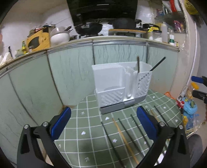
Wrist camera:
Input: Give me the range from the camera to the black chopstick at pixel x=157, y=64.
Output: 0.25 m
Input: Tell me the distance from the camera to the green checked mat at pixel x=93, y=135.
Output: 0.23 m
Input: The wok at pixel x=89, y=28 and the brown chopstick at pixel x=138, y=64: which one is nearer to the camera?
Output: the brown chopstick
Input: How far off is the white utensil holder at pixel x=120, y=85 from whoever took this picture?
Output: 0.29 m
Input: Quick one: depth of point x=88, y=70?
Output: 0.66 m
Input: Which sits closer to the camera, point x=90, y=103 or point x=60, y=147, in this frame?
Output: point x=60, y=147
